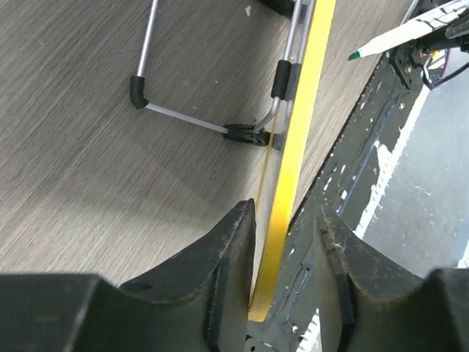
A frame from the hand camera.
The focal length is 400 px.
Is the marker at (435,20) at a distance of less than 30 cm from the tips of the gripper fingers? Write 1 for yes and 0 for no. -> 1
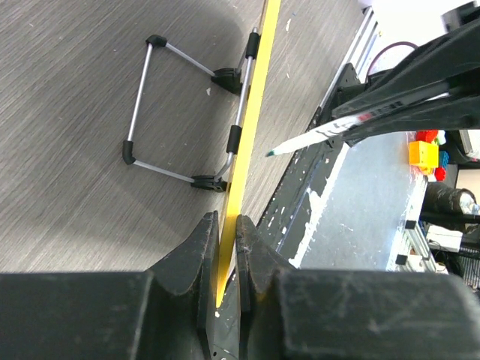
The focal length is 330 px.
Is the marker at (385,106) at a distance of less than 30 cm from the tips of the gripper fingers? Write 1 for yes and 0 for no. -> 1
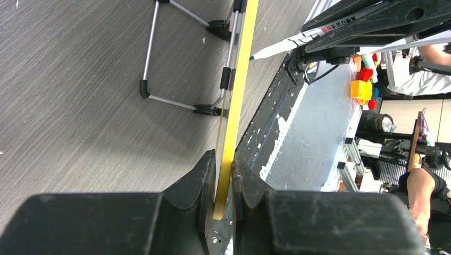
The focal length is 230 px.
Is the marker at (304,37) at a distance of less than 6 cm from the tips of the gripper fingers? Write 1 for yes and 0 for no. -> 0
